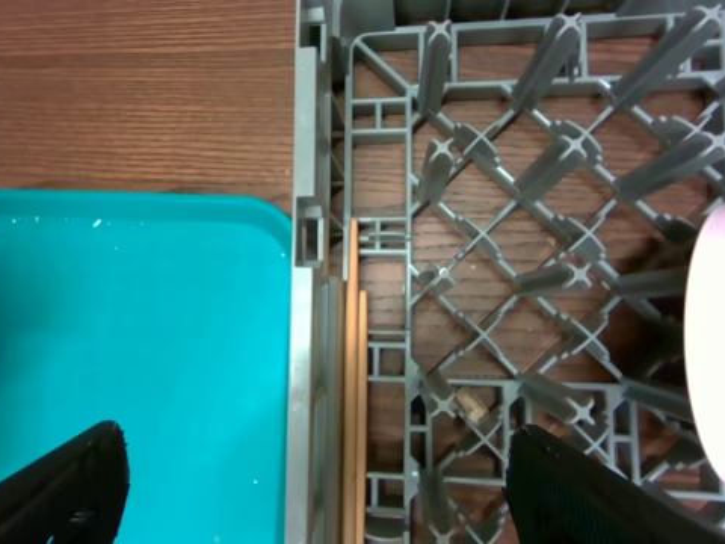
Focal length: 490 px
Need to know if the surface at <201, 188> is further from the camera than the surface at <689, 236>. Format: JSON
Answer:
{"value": true}
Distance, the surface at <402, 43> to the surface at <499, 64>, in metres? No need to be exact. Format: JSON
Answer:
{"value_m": 0.06}
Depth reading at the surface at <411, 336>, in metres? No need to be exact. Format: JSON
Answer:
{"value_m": 0.28}
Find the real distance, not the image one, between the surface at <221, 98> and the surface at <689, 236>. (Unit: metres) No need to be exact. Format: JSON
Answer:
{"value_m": 0.29}
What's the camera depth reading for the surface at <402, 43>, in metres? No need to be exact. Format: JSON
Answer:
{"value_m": 0.30}
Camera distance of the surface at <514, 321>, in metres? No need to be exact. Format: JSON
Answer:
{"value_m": 0.29}
